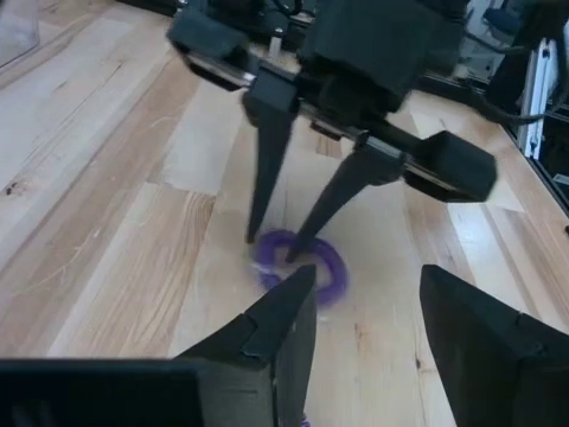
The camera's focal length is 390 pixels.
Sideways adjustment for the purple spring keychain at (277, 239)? Left 0.045 meters
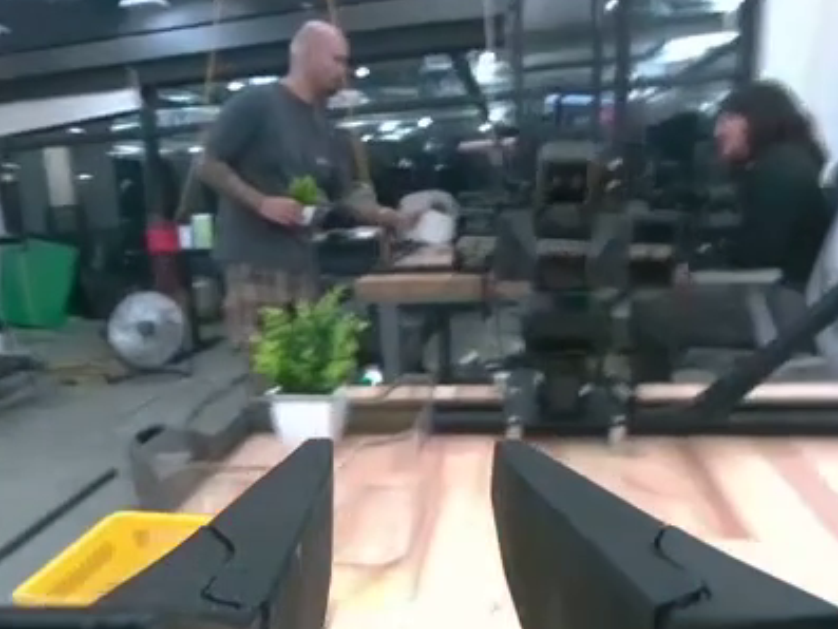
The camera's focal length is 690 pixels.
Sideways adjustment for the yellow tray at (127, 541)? Left 0.178 meters
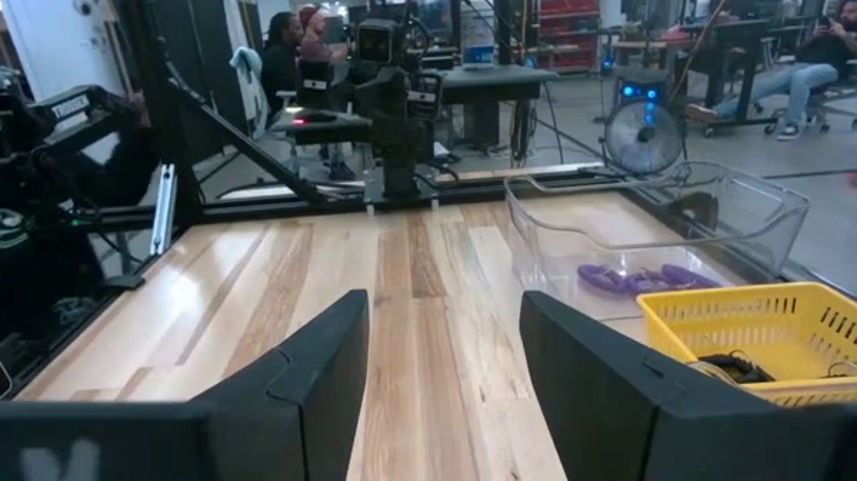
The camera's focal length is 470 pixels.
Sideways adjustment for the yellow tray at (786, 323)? Right 0.309 meters
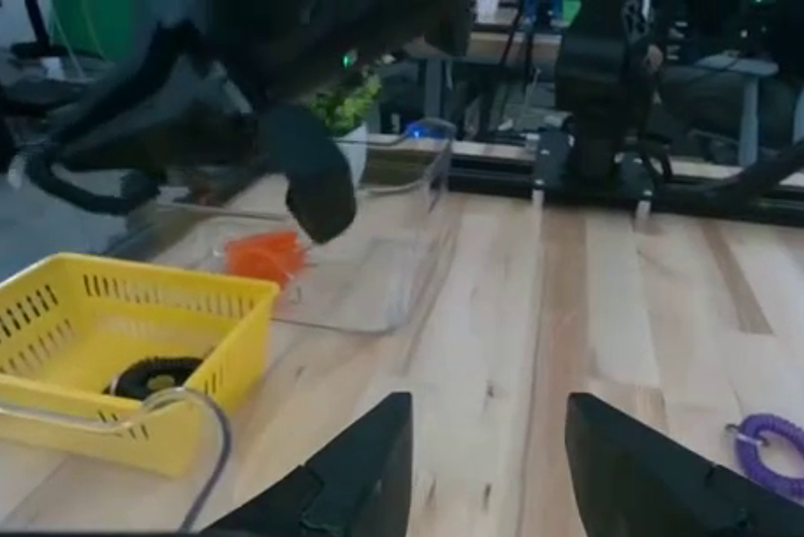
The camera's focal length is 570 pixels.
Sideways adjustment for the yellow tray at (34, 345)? Left 0.251 meters
